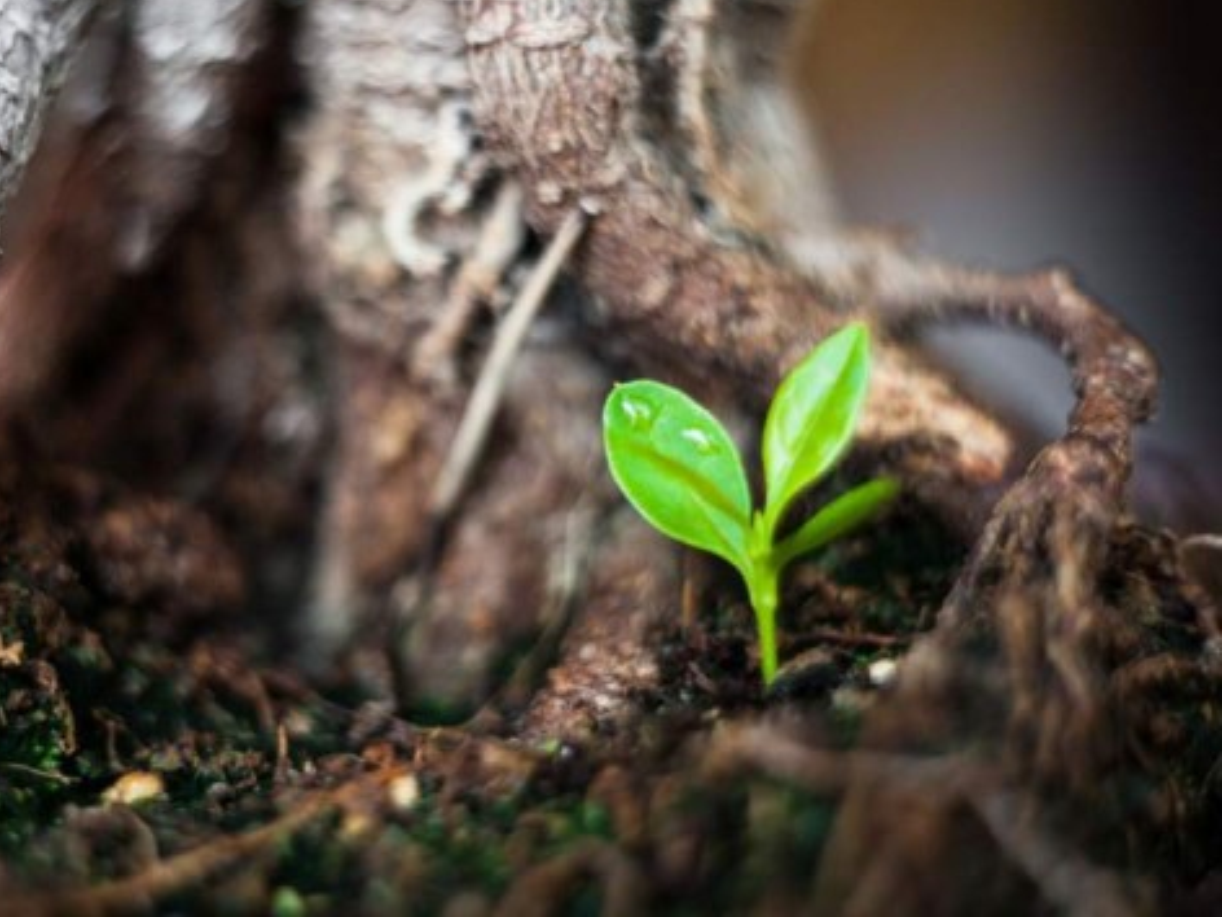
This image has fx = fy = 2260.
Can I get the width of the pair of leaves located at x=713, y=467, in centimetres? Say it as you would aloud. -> Two centimetres.
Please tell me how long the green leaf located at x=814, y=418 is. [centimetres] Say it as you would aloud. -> Two centimetres.
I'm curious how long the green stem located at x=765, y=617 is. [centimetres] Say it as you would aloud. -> One centimetre.
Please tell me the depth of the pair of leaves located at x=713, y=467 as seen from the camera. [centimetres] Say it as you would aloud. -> Twenty centimetres.
